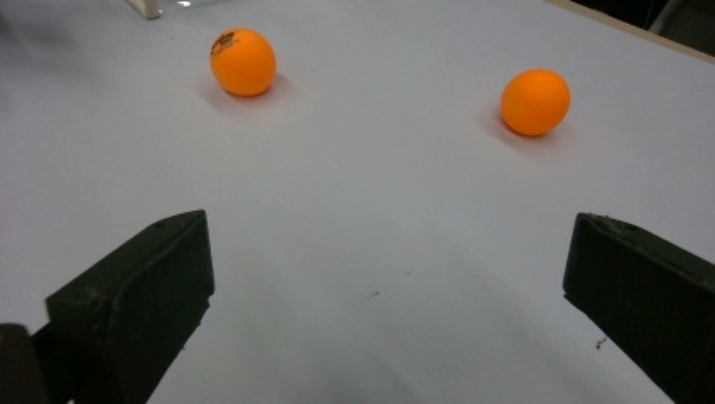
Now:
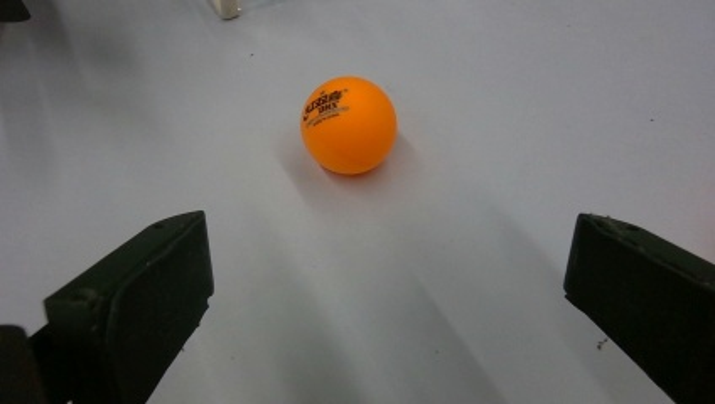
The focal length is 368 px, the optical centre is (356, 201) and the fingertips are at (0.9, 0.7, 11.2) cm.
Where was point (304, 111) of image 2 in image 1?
[211, 50]
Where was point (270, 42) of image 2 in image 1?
[186, 32]
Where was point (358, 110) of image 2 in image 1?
[245, 41]
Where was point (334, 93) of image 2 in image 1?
[229, 33]
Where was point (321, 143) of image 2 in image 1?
[223, 66]
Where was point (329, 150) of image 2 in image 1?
[229, 69]
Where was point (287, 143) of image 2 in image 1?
[201, 83]
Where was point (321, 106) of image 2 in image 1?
[221, 42]
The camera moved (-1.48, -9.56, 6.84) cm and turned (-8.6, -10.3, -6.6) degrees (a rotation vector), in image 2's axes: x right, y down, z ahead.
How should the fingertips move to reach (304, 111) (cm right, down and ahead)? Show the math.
In image 1: (211, 50)
Lens distortion: small
With the camera's turn undone = (211, 50) rotated by (8.6, 10.3, 6.6) degrees = (296, -22)
Disparity in y = -22 − 111 = -133 px
Pixels from centre = -22 − 201 = -223 px
Depth = (focal length × move down − pixels from centre × move ahead) / disparity = (368 × (-9.56) − (-223) × 6.84) / (-133) = (-3518.08 − (-1525.32)) / (-133) = -1992.76 / (-133) = 15.0 cm
Right of the camera = (x − centre x) × depth / focal length = (304 − 356) × 15.0 / 368 = -2.1 cm
Down from the camera = (y − centre y) × depth / focal length = (111 − 201) × 15.0 / 368 = -3.7 cm
Offset = (right, down, depth) − fingertips = (-2.1, -3.7, 15.0) − (0.9, 0.7, 11.2) = (-3.0, -4.4, 3.8) cm
Between the fingers? no
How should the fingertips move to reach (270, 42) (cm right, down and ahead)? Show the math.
In image 1: (186, 32)
Lens distortion: small
With the camera's turn undone = (186, 32) rotated by (8.6, 10.3, 6.6) degrees = (274, -43)
Disparity in y = -43 − 42 = -85 px
Pixels from centre = -43 − 201 = -244 px
Depth = (focal length × move down − pixels from centre × move ahead) / disparity = (368 × (-9.56) − (-244) × 6.84) / (-85) = (-3518.08 − (-1668.96)) / (-85) = -1849.12 / (-85) = 21.8 cm
Right of the camera = (x − centre x) × depth / focal length = (270 − 356) × 21.8 / 368 = -5.1 cm
Down from the camera = (y − centre y) × depth / focal length = (42 − 201) × 21.8 / 368 = -9.4 cm
Offset = (right, down, depth) − fingertips = (-5.1, -9.4, 21.8) − (0.9, 0.7, 11.2) = (-6.0, -10.1, 10.6) cm
Between the fingers? no
